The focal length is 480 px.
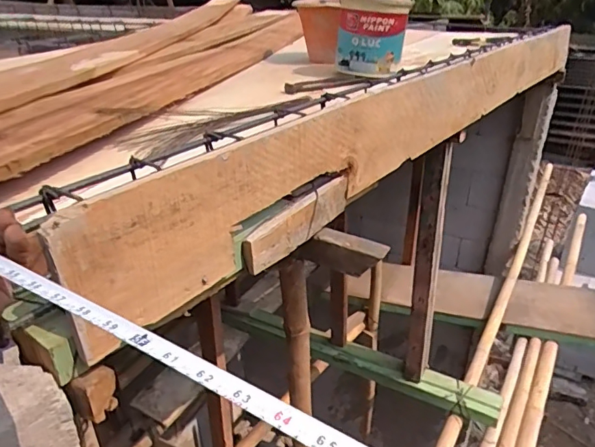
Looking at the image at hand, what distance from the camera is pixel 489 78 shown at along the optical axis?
56.02 inches

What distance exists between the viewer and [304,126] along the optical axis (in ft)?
2.366

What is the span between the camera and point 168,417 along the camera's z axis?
1.838m

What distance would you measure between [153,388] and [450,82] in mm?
1607

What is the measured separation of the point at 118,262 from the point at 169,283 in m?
0.079

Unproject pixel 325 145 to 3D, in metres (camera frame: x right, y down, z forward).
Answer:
(0.046, -0.125, 0.774)

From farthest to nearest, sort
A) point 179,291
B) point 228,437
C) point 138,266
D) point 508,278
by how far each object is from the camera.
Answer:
point 508,278, point 228,437, point 179,291, point 138,266

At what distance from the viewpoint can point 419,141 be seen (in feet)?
3.578

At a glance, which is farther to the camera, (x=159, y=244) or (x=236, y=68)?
(x=236, y=68)

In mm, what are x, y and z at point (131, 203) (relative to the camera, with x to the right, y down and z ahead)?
(-170, -21, 494)

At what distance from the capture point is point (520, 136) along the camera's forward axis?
266.2 cm

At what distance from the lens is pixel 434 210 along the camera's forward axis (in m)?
1.525

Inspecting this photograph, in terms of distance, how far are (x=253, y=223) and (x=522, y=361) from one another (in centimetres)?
191.3

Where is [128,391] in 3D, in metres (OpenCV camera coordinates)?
(-0.726, 0.720, 2.067)

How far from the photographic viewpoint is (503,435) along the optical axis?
1763 mm

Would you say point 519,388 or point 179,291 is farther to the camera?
point 519,388

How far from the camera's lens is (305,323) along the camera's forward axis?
38.00 inches

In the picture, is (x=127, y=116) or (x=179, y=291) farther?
(x=127, y=116)

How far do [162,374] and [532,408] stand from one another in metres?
1.503

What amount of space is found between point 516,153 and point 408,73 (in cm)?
179.5

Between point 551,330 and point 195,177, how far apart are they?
7.126ft

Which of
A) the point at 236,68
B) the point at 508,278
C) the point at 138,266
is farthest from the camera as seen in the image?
the point at 508,278

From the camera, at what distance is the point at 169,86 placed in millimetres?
1030
